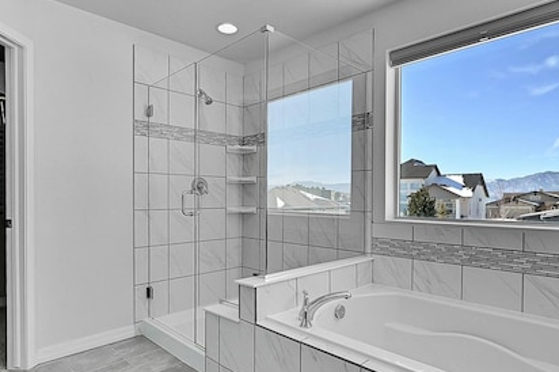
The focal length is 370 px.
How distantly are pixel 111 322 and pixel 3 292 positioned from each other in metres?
1.75

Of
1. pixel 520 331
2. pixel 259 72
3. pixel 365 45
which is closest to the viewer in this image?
pixel 520 331

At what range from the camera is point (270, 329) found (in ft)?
5.77

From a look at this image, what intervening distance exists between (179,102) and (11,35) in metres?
1.13

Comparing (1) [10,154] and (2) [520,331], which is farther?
(1) [10,154]

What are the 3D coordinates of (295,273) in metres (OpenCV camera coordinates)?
(0.09, 0.50, 2.11)

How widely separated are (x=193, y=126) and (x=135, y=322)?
1.61 m

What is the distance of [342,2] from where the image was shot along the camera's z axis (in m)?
2.57

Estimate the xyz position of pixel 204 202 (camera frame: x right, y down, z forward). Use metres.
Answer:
(-0.57, 0.13, 2.78)

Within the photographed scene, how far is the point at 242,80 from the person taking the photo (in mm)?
2384

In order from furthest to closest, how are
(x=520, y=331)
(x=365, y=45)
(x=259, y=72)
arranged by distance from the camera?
1. (x=365, y=45)
2. (x=259, y=72)
3. (x=520, y=331)

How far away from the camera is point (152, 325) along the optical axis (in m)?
2.79

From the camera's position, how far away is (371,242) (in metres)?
2.66

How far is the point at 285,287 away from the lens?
6.58 feet

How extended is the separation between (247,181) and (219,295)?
78 centimetres

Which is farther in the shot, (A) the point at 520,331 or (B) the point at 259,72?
(B) the point at 259,72

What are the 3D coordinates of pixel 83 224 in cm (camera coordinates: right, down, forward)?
(-139, 28, 260)

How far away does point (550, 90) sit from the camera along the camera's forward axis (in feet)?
6.72

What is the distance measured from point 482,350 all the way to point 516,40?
1721 millimetres

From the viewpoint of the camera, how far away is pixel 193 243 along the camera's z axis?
2872 millimetres

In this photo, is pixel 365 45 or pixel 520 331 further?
pixel 365 45

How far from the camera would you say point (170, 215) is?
2.99 m

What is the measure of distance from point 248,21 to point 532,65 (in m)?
1.88
